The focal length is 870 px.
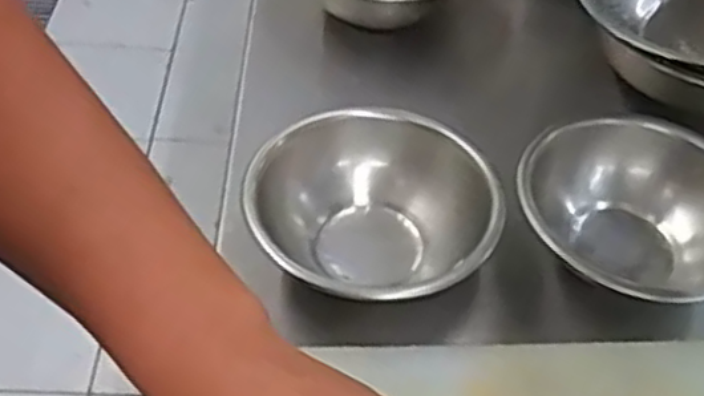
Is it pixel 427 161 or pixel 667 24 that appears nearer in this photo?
pixel 427 161

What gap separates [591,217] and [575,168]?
3.8cm

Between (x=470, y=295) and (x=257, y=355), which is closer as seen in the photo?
(x=257, y=355)

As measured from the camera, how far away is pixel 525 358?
18.84 inches

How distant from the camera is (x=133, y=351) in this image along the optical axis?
322mm

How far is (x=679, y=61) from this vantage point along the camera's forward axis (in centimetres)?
58.6

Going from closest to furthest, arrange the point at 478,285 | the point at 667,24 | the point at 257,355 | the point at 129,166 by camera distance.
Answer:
the point at 257,355 < the point at 129,166 < the point at 478,285 < the point at 667,24

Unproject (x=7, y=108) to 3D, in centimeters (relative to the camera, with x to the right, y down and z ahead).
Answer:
(-13.4, -3.5, 34.3)

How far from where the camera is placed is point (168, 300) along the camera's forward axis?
322 mm

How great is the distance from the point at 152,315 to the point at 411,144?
292 mm

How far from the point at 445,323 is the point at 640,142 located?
0.600 feet

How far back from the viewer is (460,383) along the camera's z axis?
18.40 inches

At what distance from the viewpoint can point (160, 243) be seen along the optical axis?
0.33m

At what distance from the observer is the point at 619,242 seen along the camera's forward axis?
0.58 meters

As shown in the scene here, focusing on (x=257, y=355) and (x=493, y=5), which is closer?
(x=257, y=355)

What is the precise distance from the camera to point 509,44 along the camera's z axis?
2.544ft

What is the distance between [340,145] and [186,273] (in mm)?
240

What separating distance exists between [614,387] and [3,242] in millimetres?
315

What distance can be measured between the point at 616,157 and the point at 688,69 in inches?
3.15

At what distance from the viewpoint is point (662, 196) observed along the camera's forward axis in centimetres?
58.2

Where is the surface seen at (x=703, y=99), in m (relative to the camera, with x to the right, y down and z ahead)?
(0.265, -0.075, 0.650)

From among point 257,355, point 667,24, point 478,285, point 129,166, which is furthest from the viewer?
point 667,24

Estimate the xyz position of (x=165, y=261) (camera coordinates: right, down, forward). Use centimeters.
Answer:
(-7.0, 2.3, 32.9)
